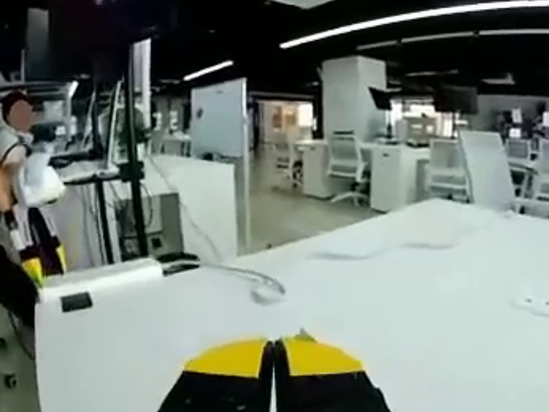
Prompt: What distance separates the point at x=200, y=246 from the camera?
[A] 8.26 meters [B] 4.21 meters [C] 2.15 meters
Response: C

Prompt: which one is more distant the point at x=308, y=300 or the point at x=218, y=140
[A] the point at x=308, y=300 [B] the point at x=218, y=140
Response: B

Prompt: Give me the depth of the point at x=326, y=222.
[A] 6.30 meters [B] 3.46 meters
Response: B

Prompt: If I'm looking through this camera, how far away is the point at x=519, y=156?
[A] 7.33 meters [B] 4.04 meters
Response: B

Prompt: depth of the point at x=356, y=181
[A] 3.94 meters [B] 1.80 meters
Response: A

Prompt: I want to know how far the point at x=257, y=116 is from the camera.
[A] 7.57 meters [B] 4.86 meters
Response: B

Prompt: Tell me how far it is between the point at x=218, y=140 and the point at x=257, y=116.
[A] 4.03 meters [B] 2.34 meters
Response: B

